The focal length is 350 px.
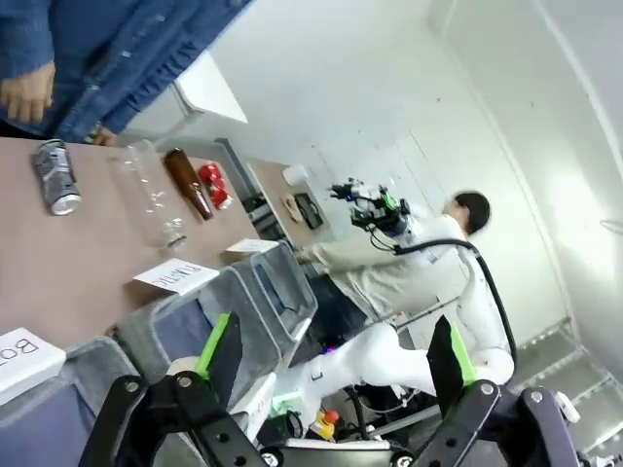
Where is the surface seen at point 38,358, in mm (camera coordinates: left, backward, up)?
(288, -268, -110)

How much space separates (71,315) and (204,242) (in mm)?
501

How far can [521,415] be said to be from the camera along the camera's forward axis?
8.9cm

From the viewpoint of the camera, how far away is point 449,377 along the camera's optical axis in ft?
0.390

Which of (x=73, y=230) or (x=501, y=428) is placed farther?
(x=73, y=230)

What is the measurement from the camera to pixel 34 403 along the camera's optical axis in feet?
0.953

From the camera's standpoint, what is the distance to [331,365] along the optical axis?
2.874 ft

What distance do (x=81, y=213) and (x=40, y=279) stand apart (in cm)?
18.6

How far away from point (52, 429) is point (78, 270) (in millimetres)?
264

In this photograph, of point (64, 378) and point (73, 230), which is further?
point (73, 230)

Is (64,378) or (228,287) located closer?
(64,378)

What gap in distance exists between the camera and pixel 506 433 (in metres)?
0.092

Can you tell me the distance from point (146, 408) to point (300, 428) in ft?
2.655

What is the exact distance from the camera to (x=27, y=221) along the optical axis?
0.414 meters

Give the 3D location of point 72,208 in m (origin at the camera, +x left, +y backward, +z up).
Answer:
(0.424, -0.501, 0.074)

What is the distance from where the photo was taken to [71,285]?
44.5 centimetres

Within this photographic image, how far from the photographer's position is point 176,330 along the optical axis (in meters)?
0.612

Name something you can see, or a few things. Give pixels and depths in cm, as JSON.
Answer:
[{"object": "dark can", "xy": [54, 175], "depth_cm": 45.6}]
